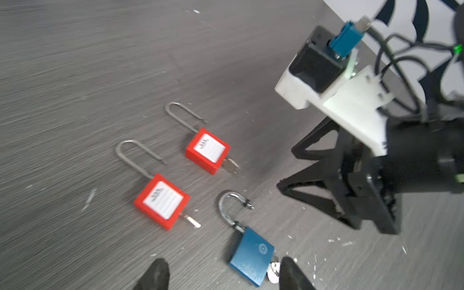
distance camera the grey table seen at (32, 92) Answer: Approximately 26 centimetres
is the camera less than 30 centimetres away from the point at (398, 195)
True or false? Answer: True
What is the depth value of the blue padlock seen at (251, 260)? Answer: Approximately 24 centimetres
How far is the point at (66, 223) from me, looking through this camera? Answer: Approximately 21 centimetres
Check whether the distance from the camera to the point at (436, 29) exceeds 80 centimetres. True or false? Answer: False
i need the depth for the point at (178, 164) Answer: Approximately 28 centimetres
